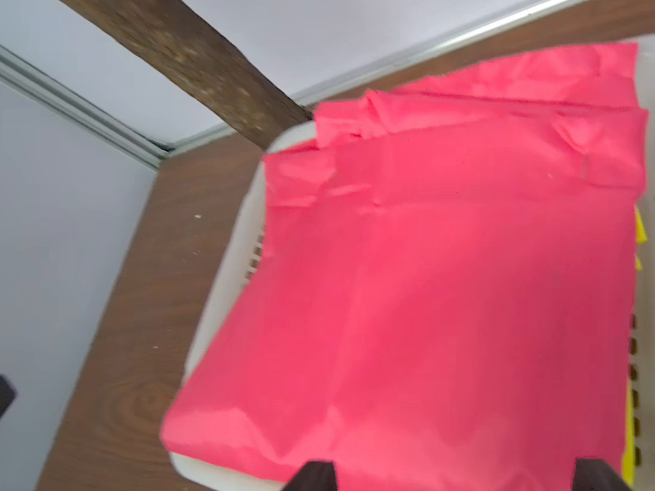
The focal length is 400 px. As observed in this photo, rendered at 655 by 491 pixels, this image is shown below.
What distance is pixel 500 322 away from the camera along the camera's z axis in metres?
0.165

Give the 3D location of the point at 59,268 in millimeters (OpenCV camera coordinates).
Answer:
(-402, 36, 751)

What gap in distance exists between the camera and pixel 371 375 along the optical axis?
0.191 metres

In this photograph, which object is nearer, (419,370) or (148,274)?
(419,370)

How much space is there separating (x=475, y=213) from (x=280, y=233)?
152mm

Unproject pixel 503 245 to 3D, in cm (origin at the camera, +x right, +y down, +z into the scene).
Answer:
(8.6, 0.0, 18.0)

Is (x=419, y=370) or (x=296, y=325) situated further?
(x=296, y=325)

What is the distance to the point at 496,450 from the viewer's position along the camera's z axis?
0.144 metres

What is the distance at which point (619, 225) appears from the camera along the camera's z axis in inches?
6.11

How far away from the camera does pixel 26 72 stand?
74.6 centimetres

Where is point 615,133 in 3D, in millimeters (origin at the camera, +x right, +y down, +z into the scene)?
(139, -51, 167)

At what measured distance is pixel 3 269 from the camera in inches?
27.77

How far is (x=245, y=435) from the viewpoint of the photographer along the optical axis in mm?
225

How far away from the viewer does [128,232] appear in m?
0.832

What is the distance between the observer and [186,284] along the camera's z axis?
1.956 feet

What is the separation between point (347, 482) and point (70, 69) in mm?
748

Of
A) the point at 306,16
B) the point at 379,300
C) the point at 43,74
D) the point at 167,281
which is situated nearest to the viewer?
the point at 379,300

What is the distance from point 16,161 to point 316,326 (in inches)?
27.54

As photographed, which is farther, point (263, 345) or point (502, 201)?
point (263, 345)

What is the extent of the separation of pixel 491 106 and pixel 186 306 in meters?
0.472

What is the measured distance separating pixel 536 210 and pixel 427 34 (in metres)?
0.367

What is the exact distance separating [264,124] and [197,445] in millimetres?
268

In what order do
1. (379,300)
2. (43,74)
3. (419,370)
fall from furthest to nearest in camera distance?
(43,74)
(379,300)
(419,370)
